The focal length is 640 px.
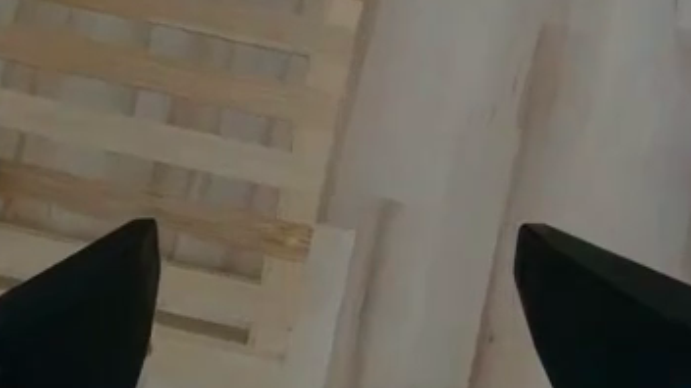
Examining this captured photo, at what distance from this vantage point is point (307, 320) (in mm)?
421

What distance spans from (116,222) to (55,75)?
0.064m

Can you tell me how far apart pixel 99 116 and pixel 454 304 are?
0.273m

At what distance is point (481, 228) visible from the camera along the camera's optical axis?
0.431m

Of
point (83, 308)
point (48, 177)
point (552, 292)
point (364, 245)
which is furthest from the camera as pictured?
point (364, 245)

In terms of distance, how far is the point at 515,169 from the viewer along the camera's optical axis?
0.432 meters

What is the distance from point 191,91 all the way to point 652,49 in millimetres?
336

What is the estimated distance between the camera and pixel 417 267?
42.8cm

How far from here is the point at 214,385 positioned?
25.1 cm

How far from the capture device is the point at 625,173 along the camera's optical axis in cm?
44.0

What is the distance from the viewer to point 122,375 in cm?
8.7

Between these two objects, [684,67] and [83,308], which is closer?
[83,308]

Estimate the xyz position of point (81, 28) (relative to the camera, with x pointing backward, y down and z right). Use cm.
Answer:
(-24.4, -6.7, -10.6)

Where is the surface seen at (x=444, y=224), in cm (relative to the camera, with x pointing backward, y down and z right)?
(-42.9, 1.9, 6.4)

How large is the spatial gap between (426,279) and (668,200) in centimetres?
17.2

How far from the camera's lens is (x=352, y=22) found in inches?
9.92

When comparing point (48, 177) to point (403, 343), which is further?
point (403, 343)

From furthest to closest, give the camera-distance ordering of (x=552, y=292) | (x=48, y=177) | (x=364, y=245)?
(x=364, y=245)
(x=48, y=177)
(x=552, y=292)

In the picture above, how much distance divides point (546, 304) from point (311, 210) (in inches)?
6.16

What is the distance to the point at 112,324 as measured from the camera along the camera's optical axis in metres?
0.081

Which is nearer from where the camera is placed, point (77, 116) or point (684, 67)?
point (77, 116)

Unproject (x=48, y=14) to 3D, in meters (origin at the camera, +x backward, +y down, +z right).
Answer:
(-0.243, -0.072, -0.120)

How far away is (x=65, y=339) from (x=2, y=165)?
20.2cm
